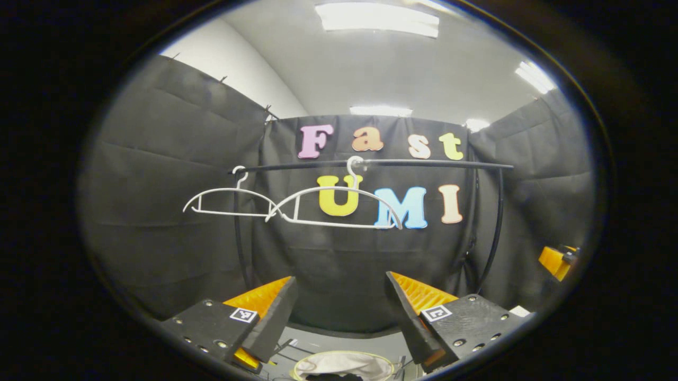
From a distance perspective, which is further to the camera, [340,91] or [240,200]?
[340,91]

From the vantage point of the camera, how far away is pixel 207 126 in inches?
32.07

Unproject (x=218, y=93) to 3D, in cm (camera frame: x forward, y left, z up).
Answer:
(85.7, 96.3, 90.5)

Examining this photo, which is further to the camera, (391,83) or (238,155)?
(391,83)

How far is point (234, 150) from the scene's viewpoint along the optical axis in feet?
3.578

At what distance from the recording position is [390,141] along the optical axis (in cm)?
121.4

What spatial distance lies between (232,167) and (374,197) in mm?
1095

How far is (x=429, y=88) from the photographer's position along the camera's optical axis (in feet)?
6.587

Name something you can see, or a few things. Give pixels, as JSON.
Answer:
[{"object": "twin sticker", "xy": [435, 313]}, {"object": "small black-and-white patterned sticker", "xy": [243, 314]}]

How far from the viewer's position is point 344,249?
105.0 centimetres

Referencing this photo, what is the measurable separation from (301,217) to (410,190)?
784mm

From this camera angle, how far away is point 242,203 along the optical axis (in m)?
1.124

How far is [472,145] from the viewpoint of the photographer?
34.39 inches

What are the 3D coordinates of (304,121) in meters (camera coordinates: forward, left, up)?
(1.405, 0.312, 0.736)

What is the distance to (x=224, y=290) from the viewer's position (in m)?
0.765

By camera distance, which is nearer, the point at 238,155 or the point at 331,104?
the point at 238,155

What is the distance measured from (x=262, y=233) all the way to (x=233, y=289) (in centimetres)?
56.3

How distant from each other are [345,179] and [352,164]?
76.2cm
